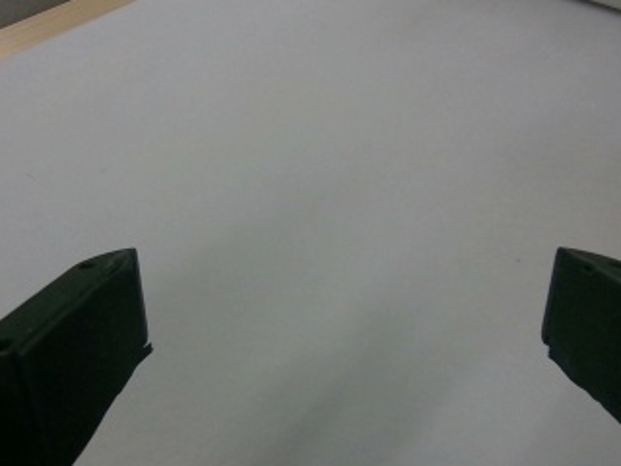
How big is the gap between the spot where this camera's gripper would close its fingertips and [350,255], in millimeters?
89

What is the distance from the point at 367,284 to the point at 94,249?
13.6 cm

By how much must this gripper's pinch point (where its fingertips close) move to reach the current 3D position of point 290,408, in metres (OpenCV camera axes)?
(-0.018, 0.061, 0.050)

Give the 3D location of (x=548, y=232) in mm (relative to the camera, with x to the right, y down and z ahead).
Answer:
(116, 0, 205)

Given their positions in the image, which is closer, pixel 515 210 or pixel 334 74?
pixel 515 210

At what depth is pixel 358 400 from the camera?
0.164m

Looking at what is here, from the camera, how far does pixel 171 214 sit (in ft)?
0.724

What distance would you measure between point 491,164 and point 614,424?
0.439 ft

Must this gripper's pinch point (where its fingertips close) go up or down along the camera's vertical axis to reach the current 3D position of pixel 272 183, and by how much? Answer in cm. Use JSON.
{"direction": "up", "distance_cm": 3.5}

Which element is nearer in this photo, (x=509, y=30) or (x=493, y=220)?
(x=493, y=220)

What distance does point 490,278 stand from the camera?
0.629 feet

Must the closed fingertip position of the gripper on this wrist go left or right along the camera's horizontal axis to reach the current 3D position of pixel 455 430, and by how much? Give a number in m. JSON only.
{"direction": "right", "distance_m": 0.044}

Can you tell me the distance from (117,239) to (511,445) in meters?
0.196

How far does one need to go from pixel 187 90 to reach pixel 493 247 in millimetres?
215

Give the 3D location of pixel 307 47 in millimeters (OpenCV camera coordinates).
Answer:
(-2, -134, 305)

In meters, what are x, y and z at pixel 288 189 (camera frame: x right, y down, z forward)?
(-0.012, -0.023, 0.227)

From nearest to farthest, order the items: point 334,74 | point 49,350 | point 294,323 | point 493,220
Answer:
point 49,350
point 294,323
point 493,220
point 334,74

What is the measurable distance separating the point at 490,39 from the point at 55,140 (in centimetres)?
30.1

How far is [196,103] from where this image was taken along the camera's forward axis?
273 mm

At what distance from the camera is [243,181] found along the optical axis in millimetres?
232

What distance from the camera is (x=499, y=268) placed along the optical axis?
194 mm

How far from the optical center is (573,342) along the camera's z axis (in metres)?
0.083

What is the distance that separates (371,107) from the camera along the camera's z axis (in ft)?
0.864

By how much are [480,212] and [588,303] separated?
0.140 metres

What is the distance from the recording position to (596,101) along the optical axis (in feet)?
0.840

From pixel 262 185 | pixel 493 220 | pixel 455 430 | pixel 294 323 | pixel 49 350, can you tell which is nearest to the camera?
pixel 49 350

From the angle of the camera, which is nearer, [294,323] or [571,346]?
[571,346]
